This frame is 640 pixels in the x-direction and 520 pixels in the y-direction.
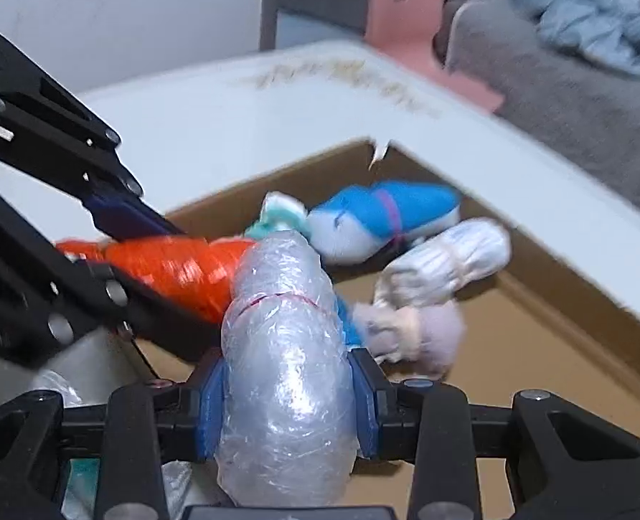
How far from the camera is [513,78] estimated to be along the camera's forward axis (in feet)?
3.747

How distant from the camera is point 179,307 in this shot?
0.169 metres

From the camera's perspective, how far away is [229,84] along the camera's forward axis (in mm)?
548

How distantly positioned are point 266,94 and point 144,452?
0.505 meters

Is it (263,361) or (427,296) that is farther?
(427,296)

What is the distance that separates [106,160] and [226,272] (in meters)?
0.071

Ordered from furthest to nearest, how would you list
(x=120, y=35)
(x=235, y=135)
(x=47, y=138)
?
(x=120, y=35) → (x=235, y=135) → (x=47, y=138)

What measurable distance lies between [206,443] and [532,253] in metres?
0.277

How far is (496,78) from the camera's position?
118.0cm

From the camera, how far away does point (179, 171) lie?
0.421m

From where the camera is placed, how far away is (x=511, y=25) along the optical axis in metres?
1.144

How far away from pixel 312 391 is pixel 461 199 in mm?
258

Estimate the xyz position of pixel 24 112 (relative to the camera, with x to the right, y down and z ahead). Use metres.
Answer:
(-0.106, -0.053, 0.165)

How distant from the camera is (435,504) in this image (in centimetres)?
6.3

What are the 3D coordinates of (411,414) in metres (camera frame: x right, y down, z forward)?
(0.019, 0.032, 0.105)

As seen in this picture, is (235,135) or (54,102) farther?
(235,135)

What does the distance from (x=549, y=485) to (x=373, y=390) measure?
0.056 meters

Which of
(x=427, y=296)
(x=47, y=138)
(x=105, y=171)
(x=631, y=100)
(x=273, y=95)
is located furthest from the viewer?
(x=631, y=100)

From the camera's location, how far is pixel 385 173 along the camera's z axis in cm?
39.2

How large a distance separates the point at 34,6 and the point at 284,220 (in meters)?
1.156

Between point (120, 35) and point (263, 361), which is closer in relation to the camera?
point (263, 361)

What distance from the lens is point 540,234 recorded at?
406mm

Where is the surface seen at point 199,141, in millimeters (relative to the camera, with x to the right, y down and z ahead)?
(-107, -105, 457)
